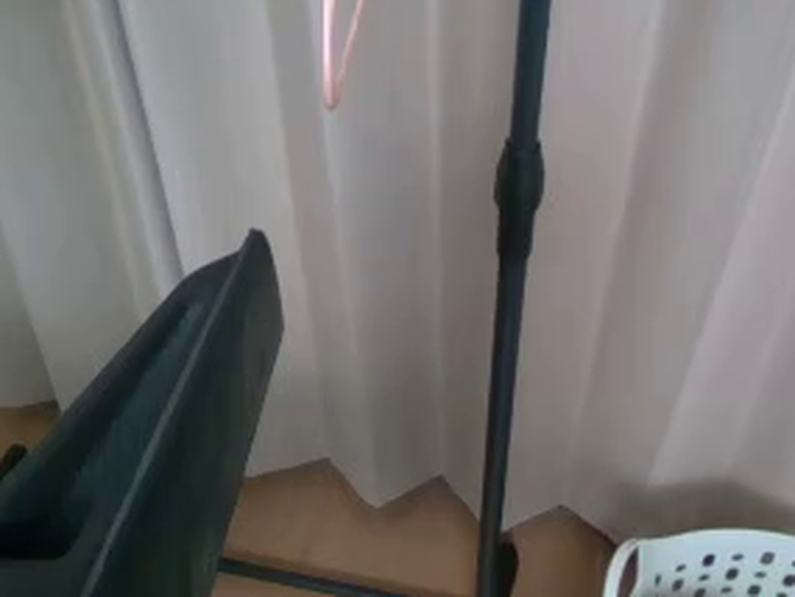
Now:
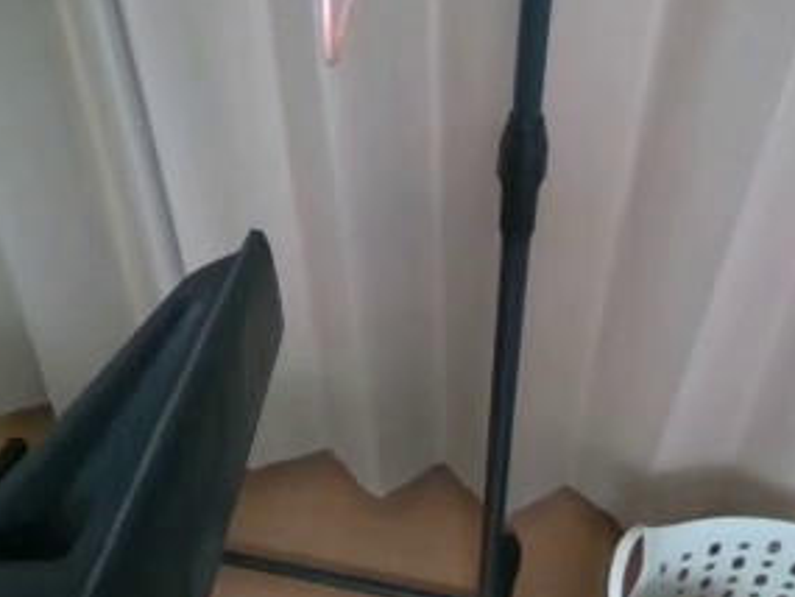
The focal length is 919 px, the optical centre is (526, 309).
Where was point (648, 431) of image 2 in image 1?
[645, 444]
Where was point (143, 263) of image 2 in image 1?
[143, 263]
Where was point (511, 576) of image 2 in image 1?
[508, 585]
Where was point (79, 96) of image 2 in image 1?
[83, 109]
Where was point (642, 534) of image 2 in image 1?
[638, 546]
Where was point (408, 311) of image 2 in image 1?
[407, 322]
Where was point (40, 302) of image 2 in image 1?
[42, 311]
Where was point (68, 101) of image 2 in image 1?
[72, 114]
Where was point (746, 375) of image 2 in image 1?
[741, 387]
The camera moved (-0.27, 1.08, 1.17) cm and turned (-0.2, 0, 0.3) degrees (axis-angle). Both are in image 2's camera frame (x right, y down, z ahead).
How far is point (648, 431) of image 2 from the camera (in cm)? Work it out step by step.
Same point in image 1: (645, 444)
Lens distortion: small
With the camera's turn undone = (645, 444) rotated by (0.2, 0, -0.3) degrees = (646, 440)
Disparity in y = 440 - 431 = 9 px, too small to triangulate
Estimated depth ~ 120.3 cm
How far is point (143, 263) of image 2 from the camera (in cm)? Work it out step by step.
Same point in image 1: (143, 263)
Lens distortion: small
With the camera's turn undone = (143, 263) rotated by (0.2, 0, -0.3) degrees = (143, 262)
Disparity in y = 262 - 263 = -1 px, too small to triangulate
Estimated depth ~ 109.7 cm
